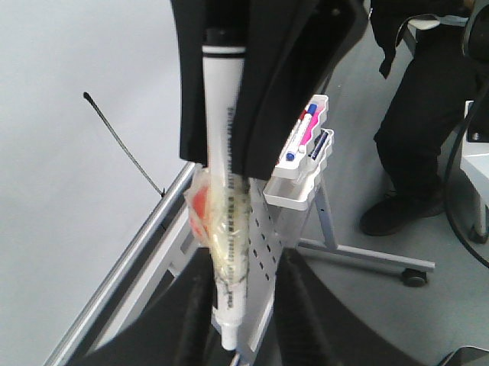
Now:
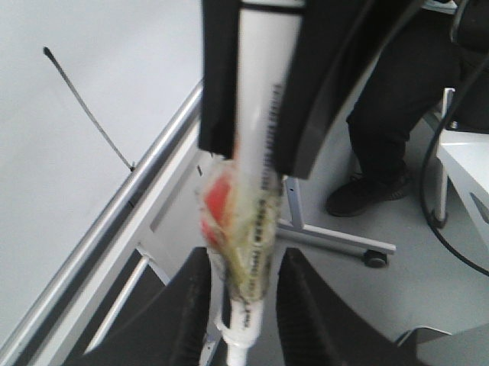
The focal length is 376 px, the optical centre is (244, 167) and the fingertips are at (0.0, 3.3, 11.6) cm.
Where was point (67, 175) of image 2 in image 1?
[105, 203]
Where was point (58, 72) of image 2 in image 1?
[96, 112]
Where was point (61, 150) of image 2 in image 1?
[100, 180]
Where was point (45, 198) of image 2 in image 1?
[86, 224]
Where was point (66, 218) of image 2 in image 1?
[104, 242]
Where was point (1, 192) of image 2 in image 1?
[48, 220]
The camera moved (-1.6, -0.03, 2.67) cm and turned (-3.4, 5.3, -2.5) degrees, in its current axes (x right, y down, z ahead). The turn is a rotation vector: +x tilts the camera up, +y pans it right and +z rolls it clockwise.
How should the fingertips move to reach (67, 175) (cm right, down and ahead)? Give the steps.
Match in image 1: (105, 203)
Lens distortion: small
Corrected for the turn = (105, 203) rotated by (3.4, -5.3, 2.5) degrees = (64, 174)
Disparity in x = 64 − 67 = -3 px, too small to triangulate
Estimated depth ≈ 32.8 cm
Right of the camera = (x − centre x) × depth / focal length = (67 − 244) × 32.8 / 376 = -15.4 cm
Down from the camera = (y − centre y) × depth / focal length = (175 − 167) × 32.8 / 376 = 0.7 cm
From the fingertips = (right, down, depth) − fingertips = (-15.4, 0.7, 32.8) − (0.0, 3.3, 11.6) = (-15.4, -2.6, 21.2) cm
If I closed now, would that point be between the fingertips? no
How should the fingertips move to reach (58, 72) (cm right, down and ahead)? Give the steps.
Match in image 1: (96, 112)
Lens distortion: small
Corrected for the turn = (96, 112) rotated by (3.4, -5.3, 2.5) degrees = (55, 79)
Disparity in y = 79 − 72 = 7 px, too small to triangulate
Estimated depth ≈ 30.4 cm
Right of the camera = (x − centre x) × depth / focal length = (58 − 244) × 30.4 / 376 = -15.0 cm
Down from the camera = (y − centre y) × depth / focal length = (72 − 167) × 30.4 / 376 = -7.7 cm
From the fingertips = (right, down, depth) − fingertips = (-15.0, -7.7, 30.4) − (0.0, 3.3, 11.6) = (-15.0, -11.0, 18.8) cm
If I closed now, would that point be between the fingertips? no
